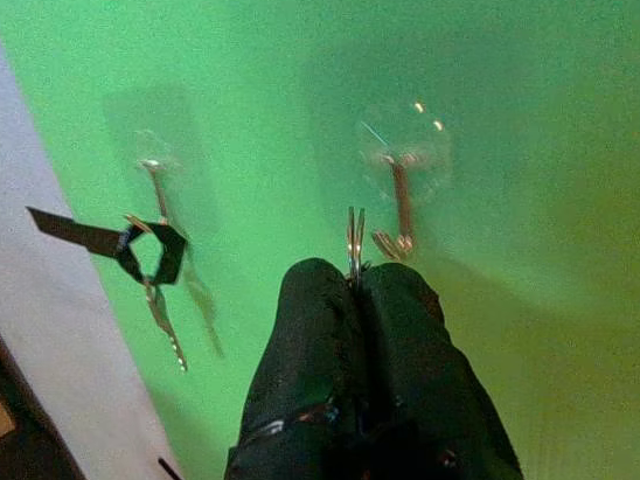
What depth does the camera see the surface at column 408, row 311 at? A rough figure will do. Say it as you would aloud.
Answer: eight centimetres
distance camera the surface at column 495, row 98
A rough figure will do. Say it as you would aloud.
Answer: nine centimetres
Which object has the greater depth, the surface at column 491, row 132 or the surface at column 201, row 26?
Answer: the surface at column 201, row 26
